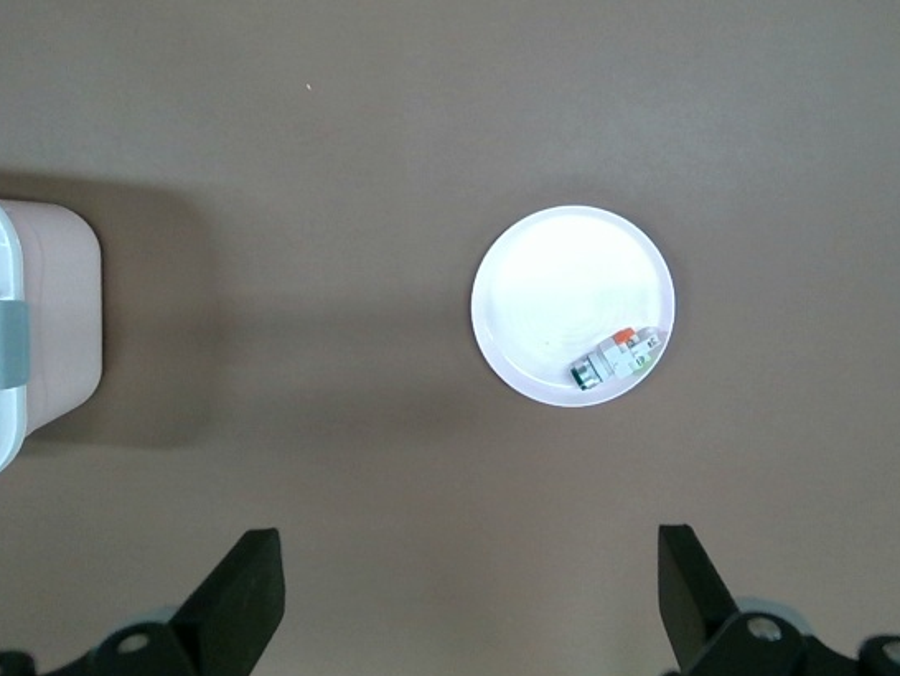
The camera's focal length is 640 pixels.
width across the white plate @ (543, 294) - 18.6 cm
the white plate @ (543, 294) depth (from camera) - 59.2 cm
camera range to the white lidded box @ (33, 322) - 49.6 cm
